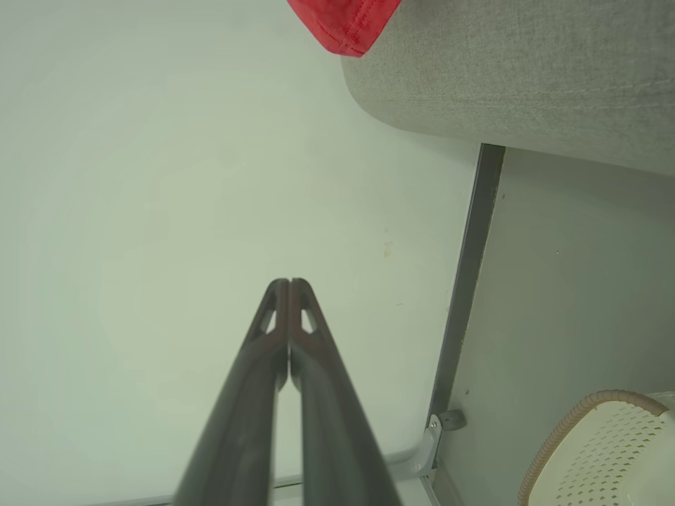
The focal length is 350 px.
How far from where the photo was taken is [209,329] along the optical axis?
0.653 m

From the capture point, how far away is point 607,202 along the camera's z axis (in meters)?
0.498

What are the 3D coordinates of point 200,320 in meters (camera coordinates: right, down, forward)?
(-0.268, 0.131, 0.641)

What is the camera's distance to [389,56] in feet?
0.986

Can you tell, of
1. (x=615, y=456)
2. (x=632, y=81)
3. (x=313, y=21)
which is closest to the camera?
(x=632, y=81)

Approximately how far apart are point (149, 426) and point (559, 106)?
865 mm

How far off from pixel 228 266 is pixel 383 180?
318 mm

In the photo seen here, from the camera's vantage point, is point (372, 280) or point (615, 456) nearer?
point (615, 456)

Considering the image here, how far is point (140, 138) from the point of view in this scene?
0.500m

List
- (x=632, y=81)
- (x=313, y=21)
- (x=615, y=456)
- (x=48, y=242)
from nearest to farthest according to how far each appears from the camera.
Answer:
(x=632, y=81) → (x=313, y=21) → (x=615, y=456) → (x=48, y=242)

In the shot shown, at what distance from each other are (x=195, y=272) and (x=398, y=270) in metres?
0.396

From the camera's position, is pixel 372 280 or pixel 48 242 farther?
pixel 372 280

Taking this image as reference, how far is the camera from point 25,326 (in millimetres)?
542

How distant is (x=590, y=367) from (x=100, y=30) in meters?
0.839

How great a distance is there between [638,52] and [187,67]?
1.687 feet

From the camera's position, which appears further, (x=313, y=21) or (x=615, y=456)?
(x=615, y=456)

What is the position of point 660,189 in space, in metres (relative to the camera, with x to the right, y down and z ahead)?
(0.378, -0.074, 0.431)

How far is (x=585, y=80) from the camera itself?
15.0cm

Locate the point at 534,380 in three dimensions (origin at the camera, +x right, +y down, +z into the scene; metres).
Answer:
(0.356, 0.231, 0.637)

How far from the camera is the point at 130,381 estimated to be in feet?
2.113

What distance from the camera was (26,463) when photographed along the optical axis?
2.126 ft

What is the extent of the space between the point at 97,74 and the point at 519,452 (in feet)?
3.173

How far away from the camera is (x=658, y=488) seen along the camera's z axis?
424mm
